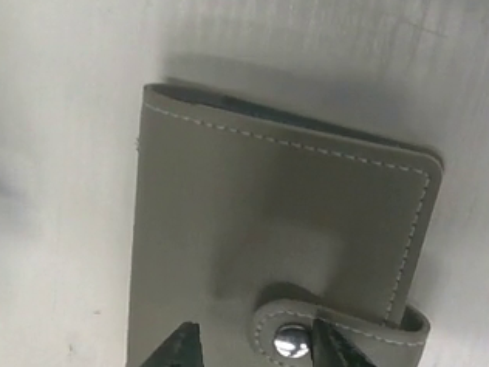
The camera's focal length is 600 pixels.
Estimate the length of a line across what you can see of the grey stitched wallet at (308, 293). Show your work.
Actual span ≈ 7.5 cm
Edge pixels: (130, 277), (405, 302)
Apparent span = sqrt((405 - 130)^2 + (302 - 277)^2) = 276 px
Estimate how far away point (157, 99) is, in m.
0.147
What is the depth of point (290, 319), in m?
0.157
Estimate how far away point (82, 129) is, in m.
0.177
